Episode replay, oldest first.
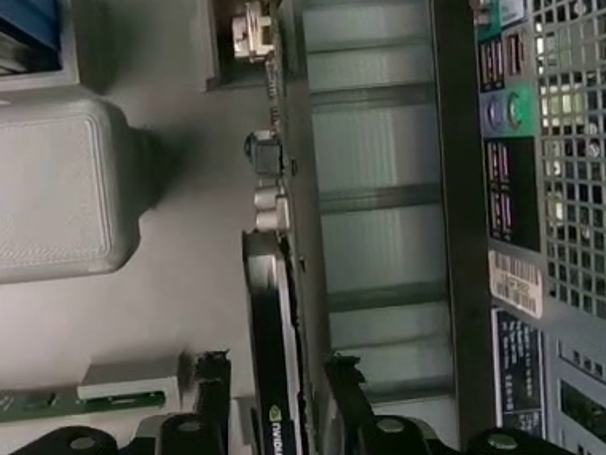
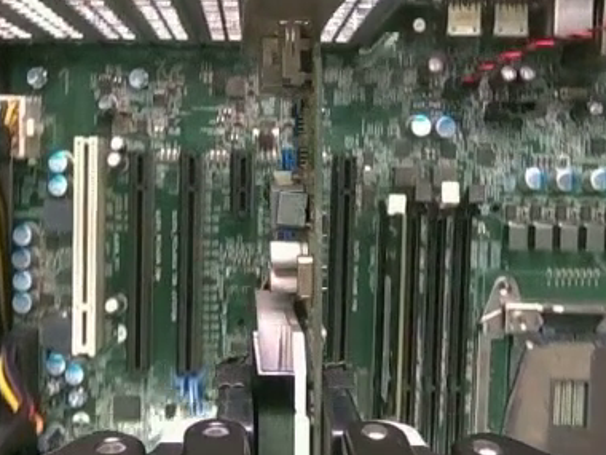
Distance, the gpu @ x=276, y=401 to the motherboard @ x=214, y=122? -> 5.8 inches.
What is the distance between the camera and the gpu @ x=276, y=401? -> 5.2 inches.
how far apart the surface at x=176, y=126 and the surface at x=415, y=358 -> 5.3 inches.
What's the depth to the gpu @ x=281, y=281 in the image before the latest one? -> 6.6 inches.
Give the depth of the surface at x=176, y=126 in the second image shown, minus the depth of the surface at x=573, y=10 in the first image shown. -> 3.0 inches.
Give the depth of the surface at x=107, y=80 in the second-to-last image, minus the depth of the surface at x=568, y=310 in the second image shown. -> -1.3 inches.
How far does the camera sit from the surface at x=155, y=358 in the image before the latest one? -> 9.5 inches.
